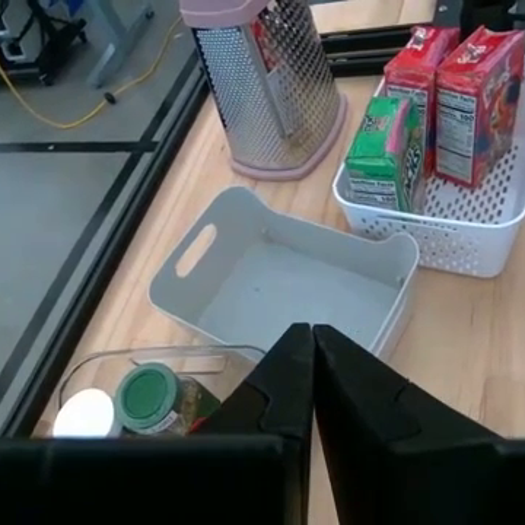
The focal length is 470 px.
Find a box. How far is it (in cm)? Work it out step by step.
Position in the image: (479, 79)
Edges: (471, 187), (483, 29)
Size in pixels = √((483 - 471)² + (187 - 29)²) = 158 px
Physical size ≈ 13.3 cm
Distance from the camera = focal length · physical size / size in pixels = 470 · 13.3 / 158 = 39.6 cm
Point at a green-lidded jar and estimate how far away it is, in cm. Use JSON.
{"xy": [161, 400], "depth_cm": 30.2}
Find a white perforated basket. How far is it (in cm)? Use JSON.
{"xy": [465, 226], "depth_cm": 33.9}
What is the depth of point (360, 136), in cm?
36.1
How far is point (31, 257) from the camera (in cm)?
195.7
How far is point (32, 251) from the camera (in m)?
1.98
